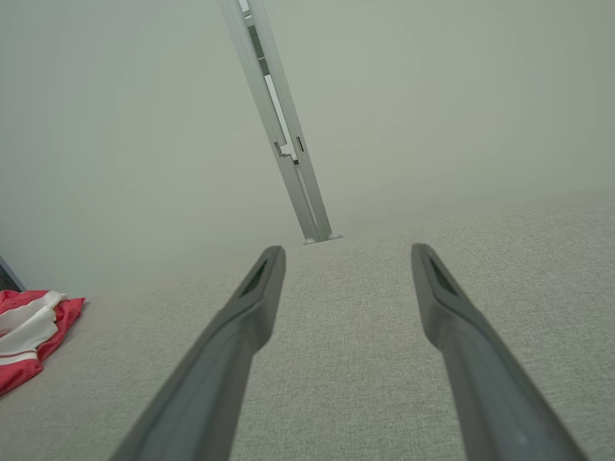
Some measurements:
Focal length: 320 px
**Question:** Is the spot at pixel (270,216) in excess of 80 inches from the lens? (yes/no)
**Answer:** no

**Question:** Between the spot at pixel (521,146) and the spot at pixel (320,342), which is at greater depth?
**Answer:** spot at pixel (521,146)

**Question:** Relative to the camera, is the spot at pixel (483,175) farther off than the spot at pixel (254,204)? (yes/no)
**Answer:** no

**Question:** Give me the depth of the spot at pixel (143,367). Answer in inches. Digits only.
**Answer:** 14.1

**Question:** What distance separates the spot at pixel (527,177) from the camera (inches)? Digits only.
**Answer:** 27.2

